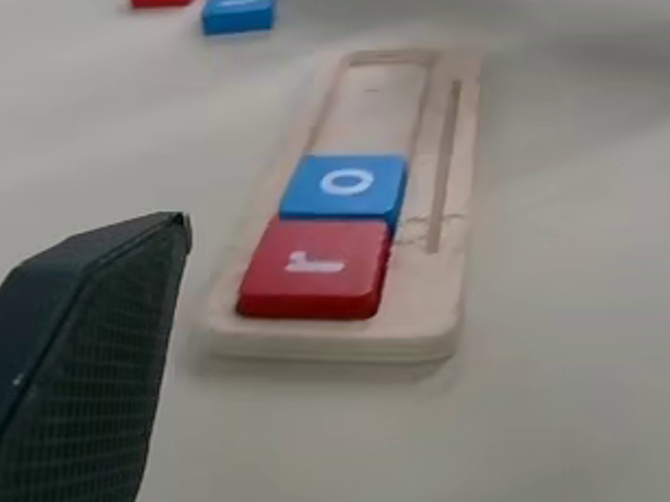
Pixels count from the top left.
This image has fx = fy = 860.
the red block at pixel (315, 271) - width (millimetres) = 31
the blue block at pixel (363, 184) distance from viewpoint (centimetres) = 22.1
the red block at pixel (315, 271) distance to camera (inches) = 7.5
